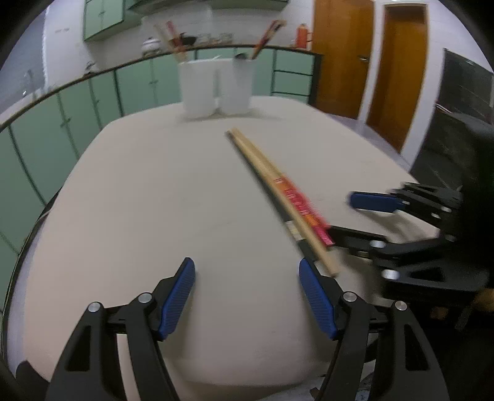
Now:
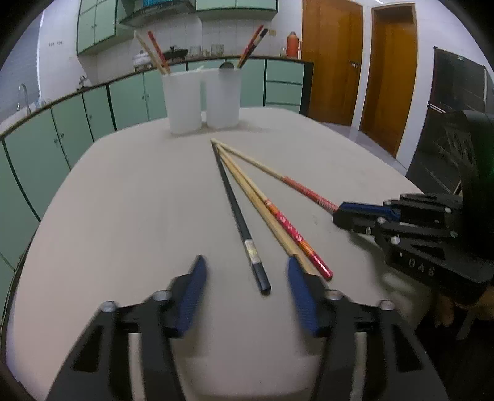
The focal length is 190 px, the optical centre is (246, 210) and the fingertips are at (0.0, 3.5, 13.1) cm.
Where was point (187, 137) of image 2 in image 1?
[199, 122]
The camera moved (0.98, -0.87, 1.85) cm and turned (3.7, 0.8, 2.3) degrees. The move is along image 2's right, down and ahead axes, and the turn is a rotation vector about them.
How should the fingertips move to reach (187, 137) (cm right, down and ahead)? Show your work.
Match in image 1: (199, 122)
Lens distortion: too large to triangulate
Estimated depth ≈ 31.2 cm
Right of the camera ≈ -10.7 cm
Down from the camera ≈ -13.1 cm
From the fingertips = (right, down, depth) - fingertips = (-10.7, -13.1, 31.2) - (0.0, 3.5, 13.1) = (-10.7, -16.6, 18.1) cm
If I closed now, would that point be between the fingertips? no
